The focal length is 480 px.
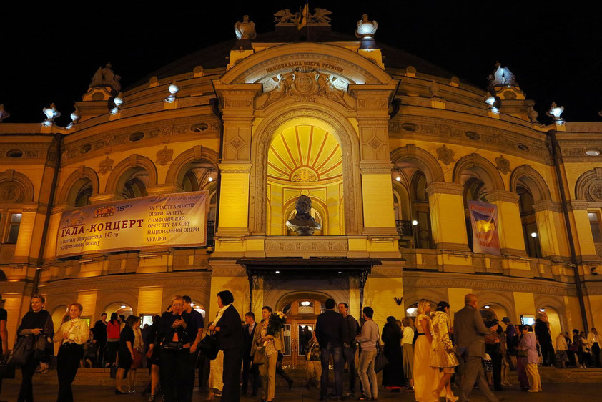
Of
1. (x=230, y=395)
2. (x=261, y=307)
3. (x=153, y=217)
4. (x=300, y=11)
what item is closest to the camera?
(x=230, y=395)

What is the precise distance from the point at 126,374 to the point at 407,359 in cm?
695

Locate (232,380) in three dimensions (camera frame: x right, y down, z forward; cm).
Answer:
(-111, 288, 766)

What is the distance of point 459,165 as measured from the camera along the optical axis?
887 inches

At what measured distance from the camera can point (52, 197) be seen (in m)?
24.2

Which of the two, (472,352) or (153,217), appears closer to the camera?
(472,352)

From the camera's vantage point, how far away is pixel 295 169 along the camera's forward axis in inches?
965

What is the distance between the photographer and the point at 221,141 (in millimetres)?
21812

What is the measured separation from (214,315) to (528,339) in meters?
10.6

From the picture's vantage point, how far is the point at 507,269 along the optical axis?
21.4 meters

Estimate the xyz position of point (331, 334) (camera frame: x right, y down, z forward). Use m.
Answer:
(0.65, 2.83, 10.12)

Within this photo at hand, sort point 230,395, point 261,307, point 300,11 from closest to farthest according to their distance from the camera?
point 230,395, point 261,307, point 300,11

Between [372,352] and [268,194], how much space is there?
1399 cm

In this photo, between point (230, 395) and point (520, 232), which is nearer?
point (230, 395)

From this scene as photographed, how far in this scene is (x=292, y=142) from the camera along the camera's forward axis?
2330 centimetres

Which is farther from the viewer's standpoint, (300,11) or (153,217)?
(300,11)

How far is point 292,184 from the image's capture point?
24.4 m

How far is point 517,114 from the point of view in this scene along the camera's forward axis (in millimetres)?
28281

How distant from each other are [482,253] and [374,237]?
20.0ft

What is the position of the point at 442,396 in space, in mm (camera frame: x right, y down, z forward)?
(2881, 3990, 9711)

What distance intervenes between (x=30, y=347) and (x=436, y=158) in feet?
61.1

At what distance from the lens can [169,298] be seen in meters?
20.7

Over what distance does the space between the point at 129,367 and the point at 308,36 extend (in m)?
18.0
